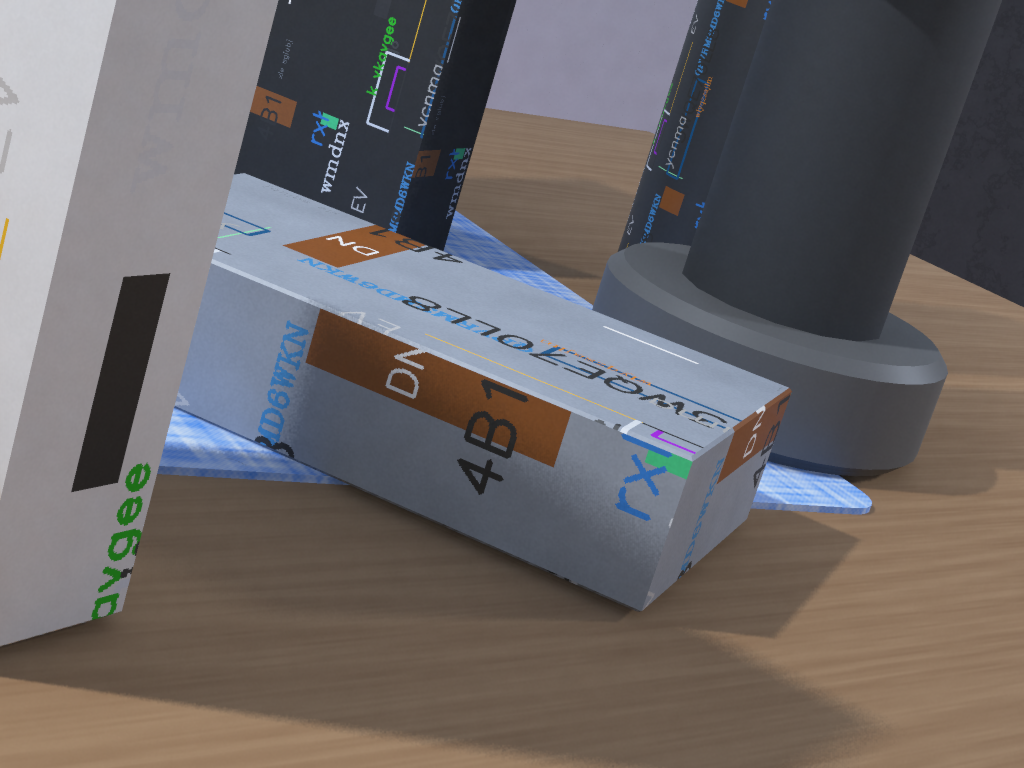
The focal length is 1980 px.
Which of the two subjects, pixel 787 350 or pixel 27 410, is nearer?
pixel 27 410

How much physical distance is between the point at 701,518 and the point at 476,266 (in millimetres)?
107

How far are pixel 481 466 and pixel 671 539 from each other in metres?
0.045

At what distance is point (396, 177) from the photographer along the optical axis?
0.640 meters

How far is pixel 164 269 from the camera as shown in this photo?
328 millimetres

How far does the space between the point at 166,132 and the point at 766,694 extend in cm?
18.0

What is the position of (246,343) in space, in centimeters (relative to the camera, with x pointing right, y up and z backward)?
(-6.1, 0.9, -45.4)

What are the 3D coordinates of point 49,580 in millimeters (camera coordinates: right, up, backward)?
(-79, -33, -336)

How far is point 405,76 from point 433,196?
4.4cm

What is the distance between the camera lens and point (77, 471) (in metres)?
0.330

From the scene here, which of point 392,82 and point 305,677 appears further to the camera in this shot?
point 392,82

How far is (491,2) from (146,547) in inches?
11.75

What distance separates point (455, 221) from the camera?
73.6 centimetres

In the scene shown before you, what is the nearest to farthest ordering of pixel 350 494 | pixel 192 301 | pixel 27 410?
pixel 27 410, pixel 192 301, pixel 350 494

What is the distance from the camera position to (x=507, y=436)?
0.433m

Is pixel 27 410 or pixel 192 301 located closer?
pixel 27 410

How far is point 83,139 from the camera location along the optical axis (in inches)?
11.80

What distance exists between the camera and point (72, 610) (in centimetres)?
34.5

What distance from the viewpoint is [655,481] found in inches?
16.61

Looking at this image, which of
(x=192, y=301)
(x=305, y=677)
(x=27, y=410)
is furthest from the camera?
(x=305, y=677)

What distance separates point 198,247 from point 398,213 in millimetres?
310

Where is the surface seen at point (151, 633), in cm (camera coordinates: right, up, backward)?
(-6.5, -4.5, -35.8)

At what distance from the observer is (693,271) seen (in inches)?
23.21
